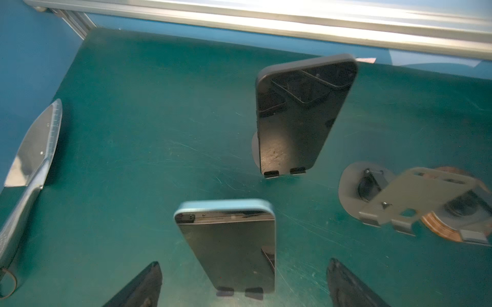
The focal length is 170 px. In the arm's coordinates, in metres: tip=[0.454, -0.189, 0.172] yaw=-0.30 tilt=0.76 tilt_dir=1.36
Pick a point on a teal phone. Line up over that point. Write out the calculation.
Teal phone: pixel (228, 229)
Spot straight below the gripper: (245, 255)
Gap right in the picture: about -0.011 m
Gap up in the picture: about 0.020 m
Picture right, in the arm's axes = (cos(yaw), sin(yaw)) = (cos(-0.30), sin(-0.30)) = (0.955, -0.296)
Picture up, in the arm's axes = (-sin(yaw), cos(yaw)) = (0.296, 0.955)
Move = gap right * picture right + gap up * picture up = -0.011 * (0.955, -0.296) + 0.020 * (0.296, 0.955) = (-0.005, 0.022) m
Target = tip + move = (0.454, -0.189) + (-0.005, 0.022) = (0.449, -0.167) m
Length of the move = sqrt((-0.005)^2 + 0.022^2) = 0.023 m
Lined up already (within 0.02 m)? 0.023 >= 0.02, so no
